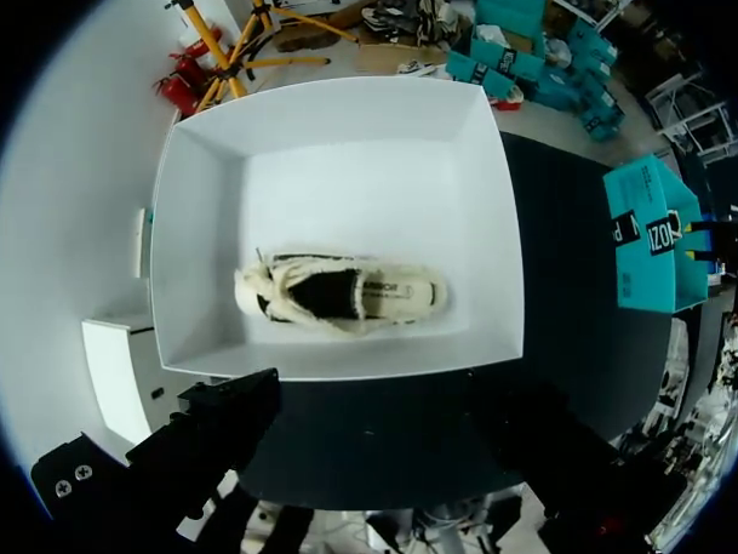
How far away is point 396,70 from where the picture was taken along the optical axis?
3.378 ft

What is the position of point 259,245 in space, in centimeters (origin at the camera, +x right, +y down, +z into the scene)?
(-15.6, -4.6, 34.2)

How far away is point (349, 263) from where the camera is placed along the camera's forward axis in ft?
0.892

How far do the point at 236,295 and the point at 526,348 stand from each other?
0.429 meters

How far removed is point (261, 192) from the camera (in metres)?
0.344

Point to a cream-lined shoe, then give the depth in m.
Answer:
[338, 295], 0.277 m

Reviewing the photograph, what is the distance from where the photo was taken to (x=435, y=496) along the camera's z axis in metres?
0.334

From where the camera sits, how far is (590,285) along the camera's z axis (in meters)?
0.341

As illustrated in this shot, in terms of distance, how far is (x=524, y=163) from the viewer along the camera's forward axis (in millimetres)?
347

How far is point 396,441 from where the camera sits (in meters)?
0.337

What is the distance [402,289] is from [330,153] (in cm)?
22.3

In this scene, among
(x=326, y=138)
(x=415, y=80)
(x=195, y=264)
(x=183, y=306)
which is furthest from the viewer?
(x=326, y=138)

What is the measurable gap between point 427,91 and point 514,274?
219 mm

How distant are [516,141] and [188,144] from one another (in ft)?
1.685

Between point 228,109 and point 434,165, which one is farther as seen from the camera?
point 434,165

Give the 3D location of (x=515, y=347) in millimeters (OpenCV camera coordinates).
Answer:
(140, 66, 209)

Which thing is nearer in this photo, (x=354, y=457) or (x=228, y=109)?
(x=228, y=109)

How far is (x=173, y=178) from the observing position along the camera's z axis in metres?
0.231
